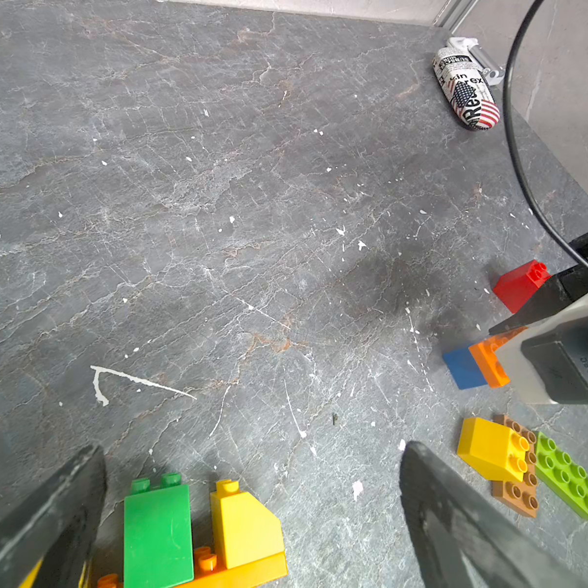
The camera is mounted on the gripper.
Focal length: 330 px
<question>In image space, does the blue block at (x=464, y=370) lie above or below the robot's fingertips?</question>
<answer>above</answer>
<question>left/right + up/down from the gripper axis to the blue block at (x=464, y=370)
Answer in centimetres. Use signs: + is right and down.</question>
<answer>[18, 10]</answer>
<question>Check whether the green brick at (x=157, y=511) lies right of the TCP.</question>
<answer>no</answer>
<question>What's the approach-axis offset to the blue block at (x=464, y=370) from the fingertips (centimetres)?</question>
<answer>15</answer>
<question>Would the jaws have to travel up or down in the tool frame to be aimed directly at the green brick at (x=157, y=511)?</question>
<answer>down</answer>
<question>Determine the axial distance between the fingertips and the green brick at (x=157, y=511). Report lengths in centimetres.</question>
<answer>3</answer>
